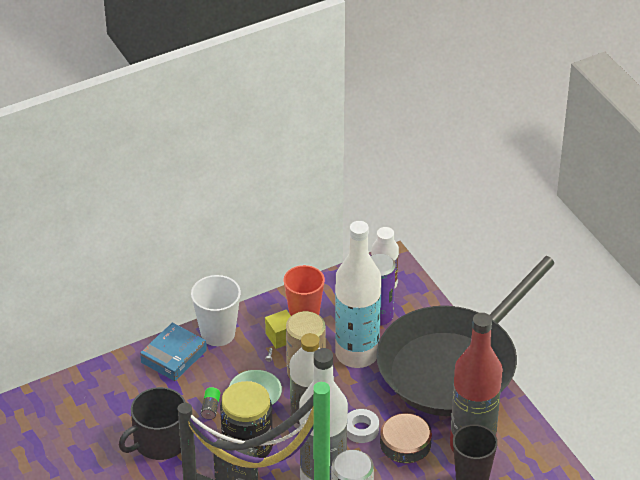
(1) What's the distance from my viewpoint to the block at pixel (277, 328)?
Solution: 11.5 ft
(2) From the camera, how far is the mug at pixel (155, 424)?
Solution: 11.1 ft
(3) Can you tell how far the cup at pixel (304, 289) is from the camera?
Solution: 11.7 ft
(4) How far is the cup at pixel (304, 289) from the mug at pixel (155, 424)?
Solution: 1.2 ft
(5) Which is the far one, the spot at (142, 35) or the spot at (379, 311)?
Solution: the spot at (142, 35)
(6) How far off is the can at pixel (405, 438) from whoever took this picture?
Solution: 10.9 ft
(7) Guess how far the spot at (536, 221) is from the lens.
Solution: 16.5 ft
